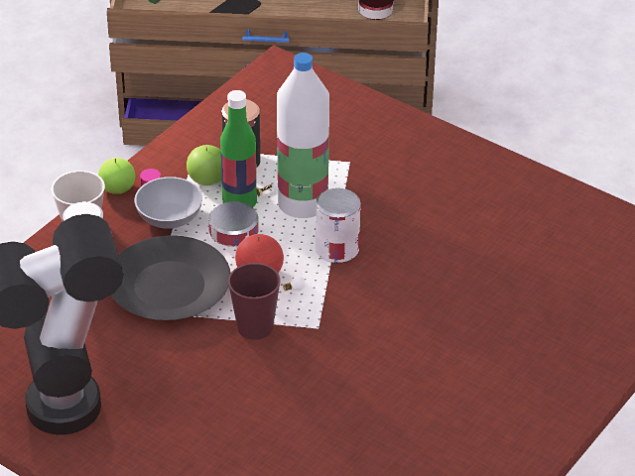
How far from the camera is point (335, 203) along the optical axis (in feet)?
10.309

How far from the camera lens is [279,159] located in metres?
3.226

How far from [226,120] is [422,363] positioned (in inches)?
23.10

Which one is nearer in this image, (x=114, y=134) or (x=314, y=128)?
(x=314, y=128)

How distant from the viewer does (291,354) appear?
9.961ft

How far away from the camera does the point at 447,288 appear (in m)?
3.154

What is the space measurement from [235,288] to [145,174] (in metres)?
0.378

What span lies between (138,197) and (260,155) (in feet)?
0.813

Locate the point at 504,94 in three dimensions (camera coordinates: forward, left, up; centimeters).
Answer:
(501.1, -49.4, 37.9)

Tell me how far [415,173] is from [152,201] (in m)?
0.471

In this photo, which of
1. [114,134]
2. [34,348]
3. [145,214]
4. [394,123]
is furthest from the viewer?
[114,134]

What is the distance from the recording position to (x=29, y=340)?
285.6 centimetres

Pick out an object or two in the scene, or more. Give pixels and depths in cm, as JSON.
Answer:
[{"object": "plate", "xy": [172, 278], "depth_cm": 316.0}, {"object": "bowl", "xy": [168, 201], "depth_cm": 330.2}]

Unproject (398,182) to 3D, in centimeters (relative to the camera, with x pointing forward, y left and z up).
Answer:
(335.4, -14.3, 9.7)

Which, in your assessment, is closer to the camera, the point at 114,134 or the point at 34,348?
the point at 34,348

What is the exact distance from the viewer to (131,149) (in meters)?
4.831

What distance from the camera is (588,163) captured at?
4.802m

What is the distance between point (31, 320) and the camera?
2.771 metres
